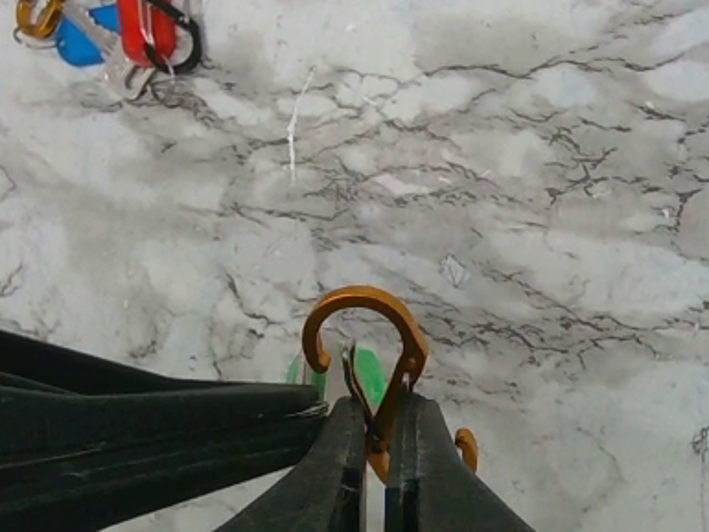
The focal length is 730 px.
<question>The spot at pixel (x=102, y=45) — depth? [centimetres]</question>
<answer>about 31.8 cm</answer>
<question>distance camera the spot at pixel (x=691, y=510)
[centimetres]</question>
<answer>about 21.8 cm</answer>
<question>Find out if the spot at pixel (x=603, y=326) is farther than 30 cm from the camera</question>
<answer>no</answer>
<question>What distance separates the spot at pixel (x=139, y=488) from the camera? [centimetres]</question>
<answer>about 10.7 cm</answer>
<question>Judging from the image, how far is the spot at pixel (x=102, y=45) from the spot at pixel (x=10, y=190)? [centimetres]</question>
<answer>about 7.9 cm</answer>
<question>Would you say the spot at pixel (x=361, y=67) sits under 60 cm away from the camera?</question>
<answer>yes</answer>
